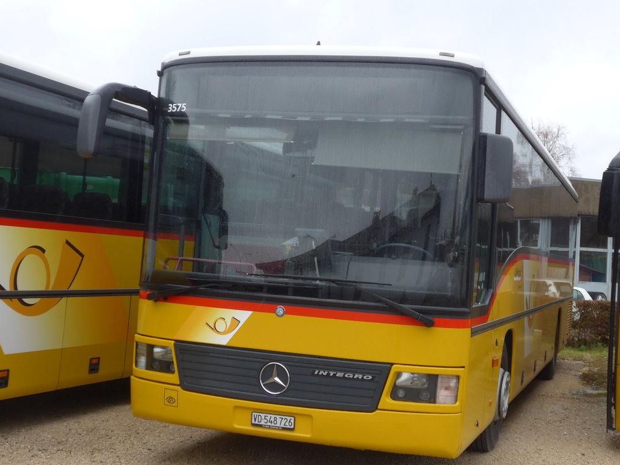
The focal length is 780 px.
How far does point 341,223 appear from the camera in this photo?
208 inches

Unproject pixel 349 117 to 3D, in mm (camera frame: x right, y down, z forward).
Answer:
(273, -791, 5390)

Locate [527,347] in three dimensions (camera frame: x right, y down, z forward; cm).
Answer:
(236, 125, 843)

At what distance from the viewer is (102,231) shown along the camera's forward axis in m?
7.90

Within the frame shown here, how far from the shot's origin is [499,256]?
249 inches

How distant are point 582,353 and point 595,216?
44.1ft

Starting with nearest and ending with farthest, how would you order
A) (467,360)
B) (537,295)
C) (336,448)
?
(467,360) → (336,448) → (537,295)

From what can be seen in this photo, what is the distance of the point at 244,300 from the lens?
538cm

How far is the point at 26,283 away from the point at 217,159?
2545 mm

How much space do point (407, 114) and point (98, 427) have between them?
4253 millimetres

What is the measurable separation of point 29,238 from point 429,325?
3.86 meters

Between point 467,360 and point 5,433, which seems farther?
point 5,433

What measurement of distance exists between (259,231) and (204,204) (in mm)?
493

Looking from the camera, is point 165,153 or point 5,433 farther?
point 5,433

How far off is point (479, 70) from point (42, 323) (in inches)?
177

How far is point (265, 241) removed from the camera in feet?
17.6

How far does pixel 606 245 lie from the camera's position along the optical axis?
99.5 ft

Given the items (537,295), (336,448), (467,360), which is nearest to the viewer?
(467,360)

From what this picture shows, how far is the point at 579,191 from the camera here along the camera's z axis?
2865 centimetres

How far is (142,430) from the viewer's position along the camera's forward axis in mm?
7204

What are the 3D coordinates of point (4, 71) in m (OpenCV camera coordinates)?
(-2.62, -1.38, 6.83)

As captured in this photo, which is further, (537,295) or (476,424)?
(537,295)

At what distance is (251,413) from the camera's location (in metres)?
5.37
